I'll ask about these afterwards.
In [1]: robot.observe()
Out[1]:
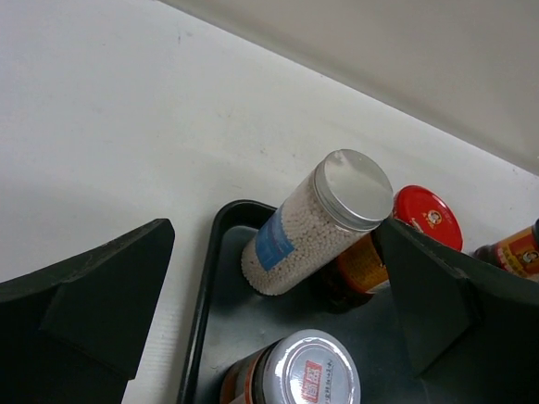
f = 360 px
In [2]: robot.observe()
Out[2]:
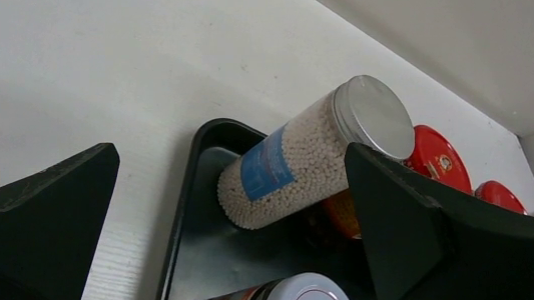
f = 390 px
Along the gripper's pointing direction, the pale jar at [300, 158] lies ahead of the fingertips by 5 cm.
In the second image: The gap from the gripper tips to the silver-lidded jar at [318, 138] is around 10 cm.
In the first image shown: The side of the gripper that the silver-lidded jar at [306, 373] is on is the right.
